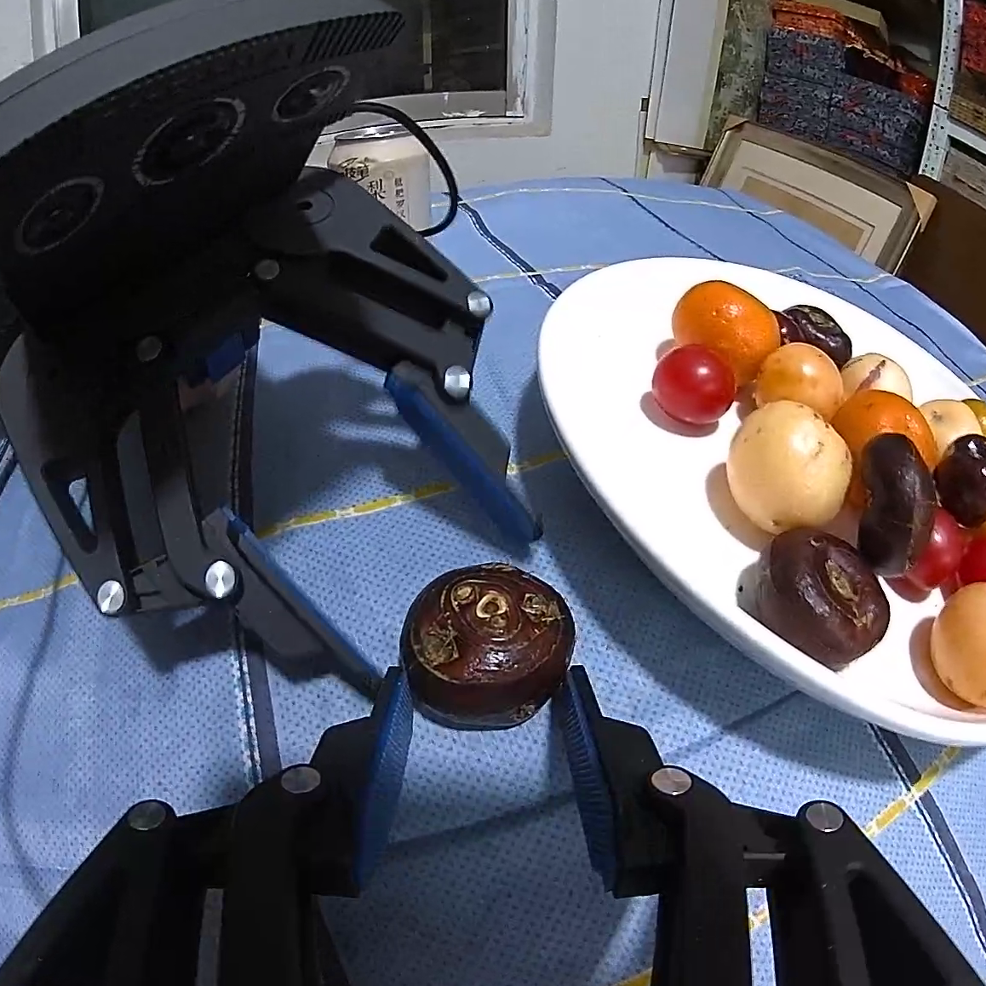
Give me the range from the camera to the bench at [60, 736]. In m, please. Answer: approximately 0.116 m
0.08 m of clearance, enough for the dark brown round fruit at [487, 647]? Reply YES or NO. Answer: YES
